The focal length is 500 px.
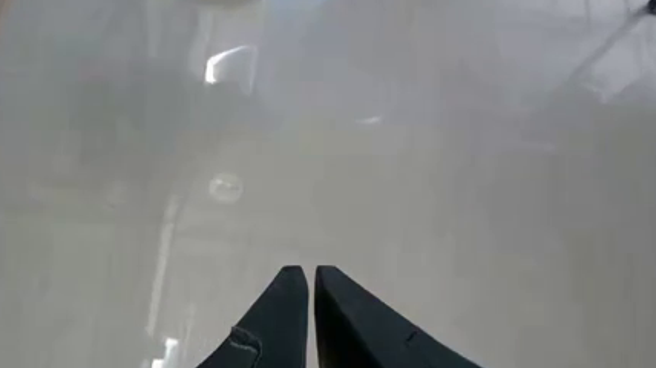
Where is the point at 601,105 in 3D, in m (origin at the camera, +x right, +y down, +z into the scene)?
(0.211, -0.061, 0.417)

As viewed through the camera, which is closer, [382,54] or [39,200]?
[39,200]

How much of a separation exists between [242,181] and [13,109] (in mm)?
158

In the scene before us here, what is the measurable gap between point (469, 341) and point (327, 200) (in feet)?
0.403

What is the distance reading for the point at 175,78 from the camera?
0.344m

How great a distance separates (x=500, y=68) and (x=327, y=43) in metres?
0.138

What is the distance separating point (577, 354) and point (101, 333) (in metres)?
0.287

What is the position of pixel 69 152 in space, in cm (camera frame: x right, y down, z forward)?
(-16.5, -2.0, 30.4)

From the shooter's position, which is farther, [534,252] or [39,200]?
[534,252]

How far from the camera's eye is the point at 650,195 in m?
0.388

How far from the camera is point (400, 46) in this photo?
0.399m

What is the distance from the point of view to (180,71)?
34.7 centimetres

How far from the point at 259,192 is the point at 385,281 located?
97 millimetres

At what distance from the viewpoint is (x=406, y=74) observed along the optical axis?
389mm

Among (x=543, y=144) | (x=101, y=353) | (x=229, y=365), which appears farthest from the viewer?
(x=543, y=144)

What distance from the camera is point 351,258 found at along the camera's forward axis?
0.315m

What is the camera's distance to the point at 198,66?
353 mm

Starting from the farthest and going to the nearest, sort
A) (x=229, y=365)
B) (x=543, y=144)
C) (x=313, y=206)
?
1. (x=543, y=144)
2. (x=313, y=206)
3. (x=229, y=365)

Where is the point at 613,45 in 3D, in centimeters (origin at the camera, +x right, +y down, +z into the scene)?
(23.6, -11.5, 44.9)

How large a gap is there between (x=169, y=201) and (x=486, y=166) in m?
0.220

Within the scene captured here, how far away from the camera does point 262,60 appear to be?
0.367 metres

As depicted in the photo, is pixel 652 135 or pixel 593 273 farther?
pixel 652 135

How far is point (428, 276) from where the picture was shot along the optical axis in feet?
1.056
